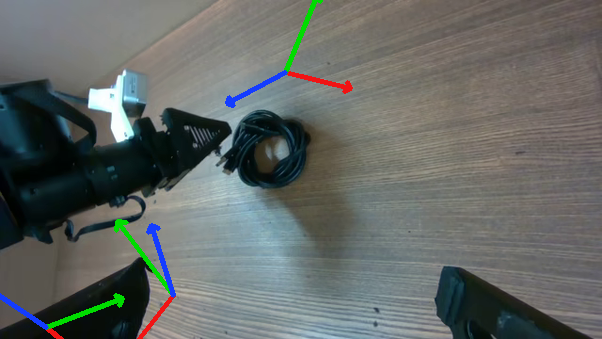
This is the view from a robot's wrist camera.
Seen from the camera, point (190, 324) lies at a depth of 49 cm.
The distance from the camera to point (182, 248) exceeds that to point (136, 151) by 22 cm.
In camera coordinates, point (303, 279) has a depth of 38 cm.
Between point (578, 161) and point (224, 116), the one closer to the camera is point (578, 161).
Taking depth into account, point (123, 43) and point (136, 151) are 52 cm apart.
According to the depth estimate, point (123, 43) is 69 cm from the camera.
